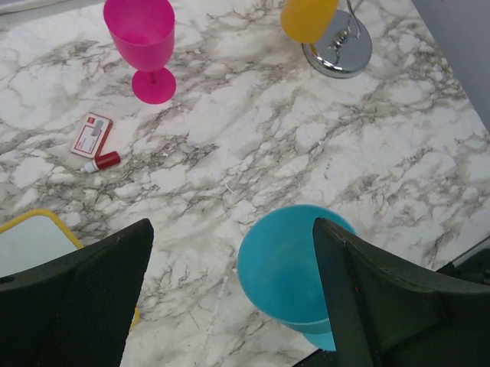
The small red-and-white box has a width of 4.1 cm.
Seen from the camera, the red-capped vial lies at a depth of 46.6 cm.
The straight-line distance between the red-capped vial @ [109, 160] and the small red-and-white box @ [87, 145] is 4.1 cm.
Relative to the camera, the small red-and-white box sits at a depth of 46.4 cm.
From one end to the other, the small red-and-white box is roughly 6.9 cm.
